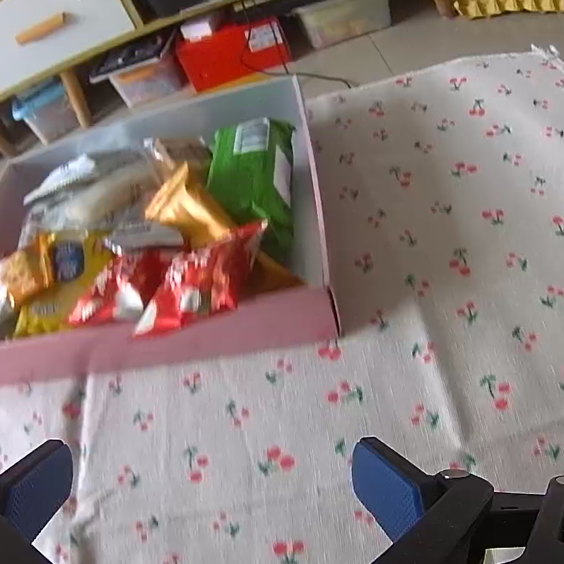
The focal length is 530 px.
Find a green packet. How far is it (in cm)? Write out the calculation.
Pixel: (254, 172)
Endpoints: (207, 190), (290, 190)
Span in the image = 290 − 207 = 83 px
True span ≈ 4.7 cm
Distance from the camera = focal length × true span ÷ span in the image = 530 × 4.7 ÷ 83 = 30.0 cm
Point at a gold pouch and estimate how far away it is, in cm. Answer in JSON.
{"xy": [191, 204], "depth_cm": 28.2}
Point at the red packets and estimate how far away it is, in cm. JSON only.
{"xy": [169, 285], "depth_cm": 23.7}
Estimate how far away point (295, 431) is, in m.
0.24
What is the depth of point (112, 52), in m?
1.03
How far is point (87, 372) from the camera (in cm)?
30.1
